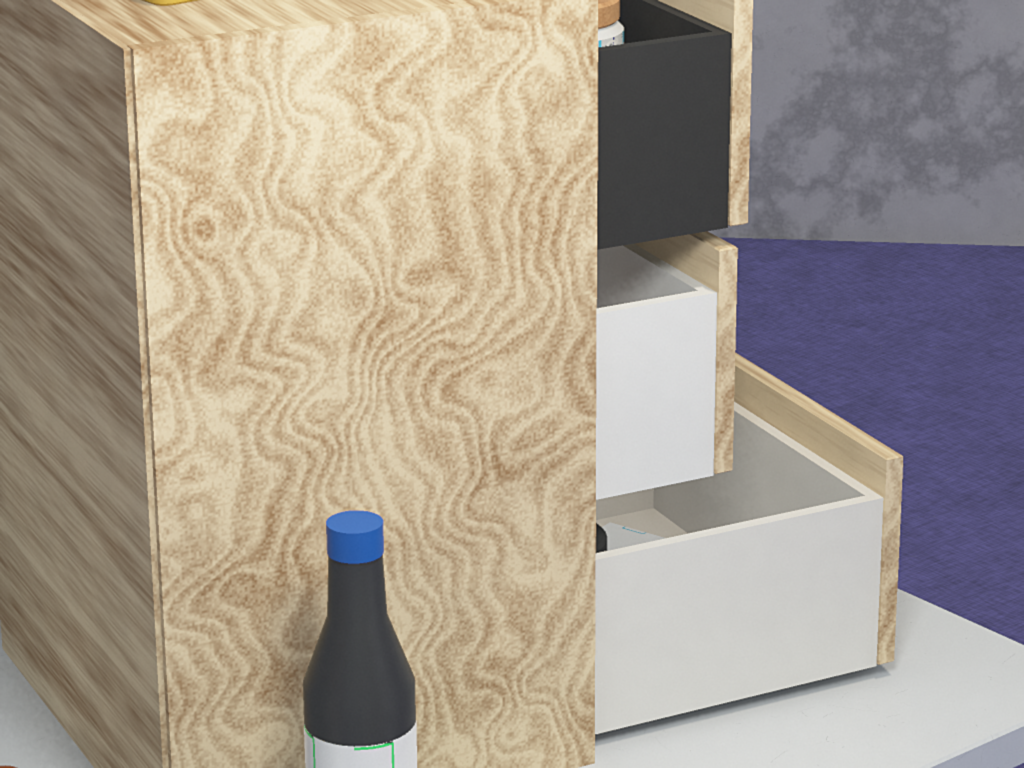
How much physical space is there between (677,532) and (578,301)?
1.411ft

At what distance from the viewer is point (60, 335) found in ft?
5.628

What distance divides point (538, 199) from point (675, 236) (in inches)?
4.18

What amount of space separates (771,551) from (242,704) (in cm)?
35.3

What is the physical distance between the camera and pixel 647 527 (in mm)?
2098

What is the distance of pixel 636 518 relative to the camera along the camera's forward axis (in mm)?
2112

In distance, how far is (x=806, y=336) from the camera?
427.7 centimetres

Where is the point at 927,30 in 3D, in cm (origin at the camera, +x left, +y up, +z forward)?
(-62.6, 53.2, 453.8)

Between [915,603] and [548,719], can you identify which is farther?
[915,603]

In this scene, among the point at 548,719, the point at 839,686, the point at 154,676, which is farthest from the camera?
the point at 839,686

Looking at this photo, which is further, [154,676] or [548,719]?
[548,719]

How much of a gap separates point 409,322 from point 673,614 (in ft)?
0.938

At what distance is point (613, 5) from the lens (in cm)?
173.9

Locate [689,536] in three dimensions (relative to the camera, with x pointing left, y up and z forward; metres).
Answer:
(-0.107, -0.092, 1.809)

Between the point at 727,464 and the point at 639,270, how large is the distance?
0.426 feet

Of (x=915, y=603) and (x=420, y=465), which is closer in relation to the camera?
(x=420, y=465)

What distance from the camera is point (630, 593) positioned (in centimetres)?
179.8

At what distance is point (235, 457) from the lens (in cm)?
162.8

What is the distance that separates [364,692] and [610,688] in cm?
27.4

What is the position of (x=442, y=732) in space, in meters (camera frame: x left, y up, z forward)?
(0.040, -0.202, 1.748)

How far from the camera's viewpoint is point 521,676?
1.761m

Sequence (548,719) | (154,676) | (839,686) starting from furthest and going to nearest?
(839,686) → (548,719) → (154,676)

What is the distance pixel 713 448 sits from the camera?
5.873 ft
